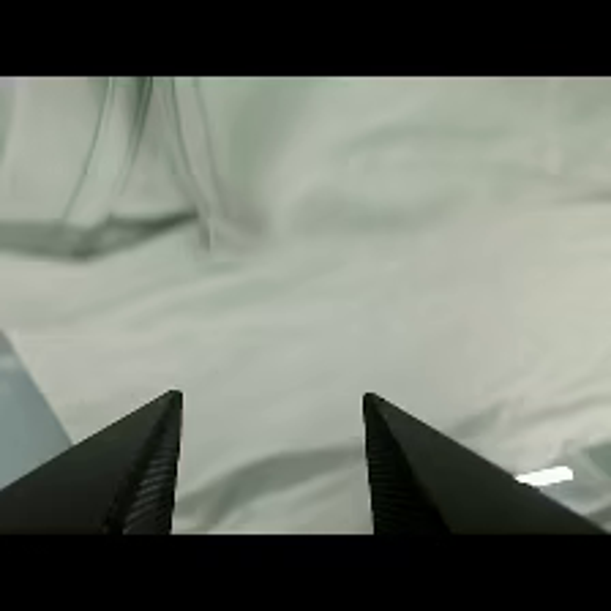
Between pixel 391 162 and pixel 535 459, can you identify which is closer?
pixel 391 162

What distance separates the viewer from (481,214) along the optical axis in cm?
25.8

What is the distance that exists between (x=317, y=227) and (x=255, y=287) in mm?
32

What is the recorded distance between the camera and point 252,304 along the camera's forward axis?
24.4cm

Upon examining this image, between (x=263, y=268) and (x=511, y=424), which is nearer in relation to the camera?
(x=263, y=268)

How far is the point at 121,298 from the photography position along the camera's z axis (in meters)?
0.218

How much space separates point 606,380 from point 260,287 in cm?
27.9

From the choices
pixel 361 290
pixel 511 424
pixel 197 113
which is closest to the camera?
pixel 197 113

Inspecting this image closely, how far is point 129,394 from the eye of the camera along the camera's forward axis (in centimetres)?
25.2

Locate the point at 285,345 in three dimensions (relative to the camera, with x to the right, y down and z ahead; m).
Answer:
(0.000, 0.012, 0.267)

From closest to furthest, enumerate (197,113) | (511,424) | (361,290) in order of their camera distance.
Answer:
1. (197,113)
2. (361,290)
3. (511,424)

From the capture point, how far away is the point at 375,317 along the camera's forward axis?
0.278 metres

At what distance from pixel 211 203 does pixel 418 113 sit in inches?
2.93

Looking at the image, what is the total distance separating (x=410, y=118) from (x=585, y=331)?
7.98 inches

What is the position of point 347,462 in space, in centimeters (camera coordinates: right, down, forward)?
(3.4, 7.9, 35.5)

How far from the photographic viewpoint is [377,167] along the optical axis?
0.223 meters

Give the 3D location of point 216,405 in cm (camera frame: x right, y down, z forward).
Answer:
(-2.9, 3.8, 27.7)

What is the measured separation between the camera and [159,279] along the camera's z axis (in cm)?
21.8

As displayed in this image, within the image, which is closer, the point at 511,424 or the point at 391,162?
the point at 391,162

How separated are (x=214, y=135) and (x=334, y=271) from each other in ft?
0.255

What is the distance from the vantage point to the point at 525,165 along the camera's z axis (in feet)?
0.820

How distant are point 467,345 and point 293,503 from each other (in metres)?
0.130

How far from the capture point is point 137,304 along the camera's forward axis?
0.728ft
